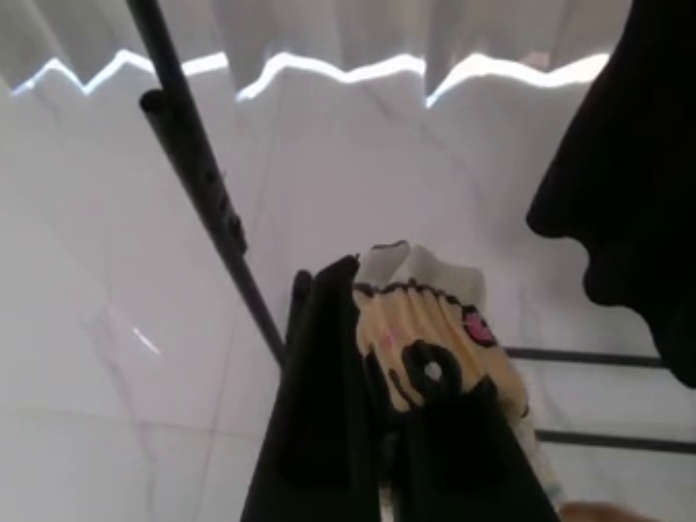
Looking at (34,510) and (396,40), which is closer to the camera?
(34,510)

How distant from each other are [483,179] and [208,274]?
56.6cm

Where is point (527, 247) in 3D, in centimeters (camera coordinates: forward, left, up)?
(127.5, -33.0, 2.3)

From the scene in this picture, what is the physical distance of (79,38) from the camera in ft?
4.69

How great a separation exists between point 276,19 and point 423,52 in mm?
310

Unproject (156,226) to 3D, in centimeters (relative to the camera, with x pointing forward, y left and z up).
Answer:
(133.1, 38.4, 6.8)

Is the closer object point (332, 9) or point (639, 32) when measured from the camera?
point (639, 32)

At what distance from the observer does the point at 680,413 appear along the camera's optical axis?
113.6 centimetres

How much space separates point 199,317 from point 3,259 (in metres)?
0.43

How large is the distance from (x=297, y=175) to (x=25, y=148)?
599 millimetres

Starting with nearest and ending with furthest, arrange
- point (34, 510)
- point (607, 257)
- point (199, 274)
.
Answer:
point (607, 257) < point (34, 510) < point (199, 274)

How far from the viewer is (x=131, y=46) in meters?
1.47

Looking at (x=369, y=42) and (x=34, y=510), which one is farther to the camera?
(x=369, y=42)

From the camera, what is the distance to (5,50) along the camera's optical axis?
4.708ft

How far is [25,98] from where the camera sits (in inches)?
58.37

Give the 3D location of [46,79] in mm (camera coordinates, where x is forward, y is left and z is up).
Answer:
(1502, 684, 411)

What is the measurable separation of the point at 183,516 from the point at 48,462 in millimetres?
264

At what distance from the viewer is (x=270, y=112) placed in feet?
4.73

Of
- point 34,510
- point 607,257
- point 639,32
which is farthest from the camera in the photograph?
point 34,510

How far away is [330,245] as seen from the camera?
129.9 cm

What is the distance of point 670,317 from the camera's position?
75.9 cm

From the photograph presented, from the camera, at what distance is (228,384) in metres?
1.18

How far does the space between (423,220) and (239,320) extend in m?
0.40
